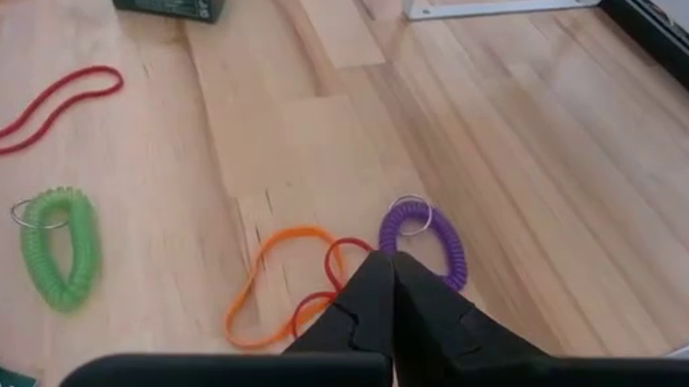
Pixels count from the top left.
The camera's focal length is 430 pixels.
From where this photo was taken, how far away is the purple coil @ column 423, row 234? Reply in plain English.
The camera is 239 mm from the purple coil @ column 423, row 234.

Work out which of the surface at column 142, row 339 and the surface at column 208, row 153 is closer to the camera. Reply in plain English.
The surface at column 142, row 339 is nearer the lens.

Where along the depth axis is the green coil @ column 60, row 245, counting from the camera? Reply in plain English.
Maybe 208 mm.

